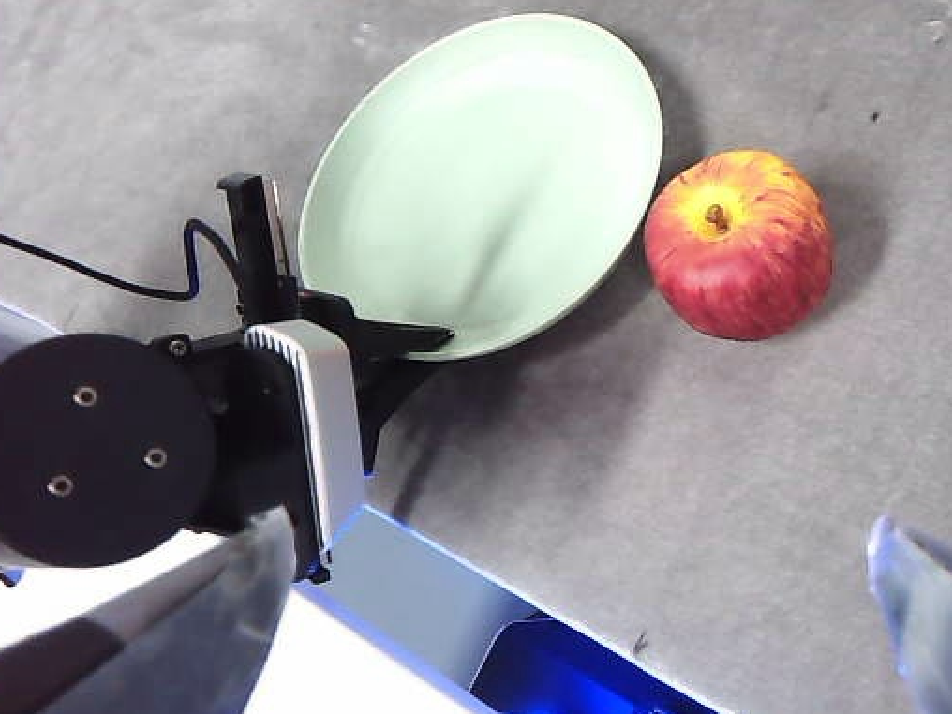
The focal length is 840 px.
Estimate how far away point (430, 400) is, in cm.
42.3
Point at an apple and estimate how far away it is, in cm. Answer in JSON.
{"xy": [741, 242], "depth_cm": 31.0}
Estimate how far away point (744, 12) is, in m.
0.42
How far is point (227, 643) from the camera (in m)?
0.10
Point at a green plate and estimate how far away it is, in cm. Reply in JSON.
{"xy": [490, 177], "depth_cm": 45.2}
